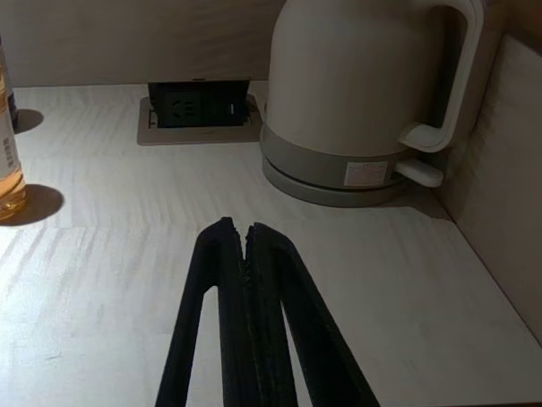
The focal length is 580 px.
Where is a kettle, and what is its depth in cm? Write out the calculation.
Position in the image: (357, 37)
Opposite edges: (271, 59), (481, 98)
Size in pixels = sqrt((481 - 271)**2 + (98 - 59)**2) = 214 px
Actual size ~ 16.7 cm
Distance = focal length * actual size / size in pixels = 580 * 16.7 / 214 = 45.3 cm
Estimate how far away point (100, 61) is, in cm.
71.9
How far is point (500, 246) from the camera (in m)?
0.415
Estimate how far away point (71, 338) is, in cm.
38.1
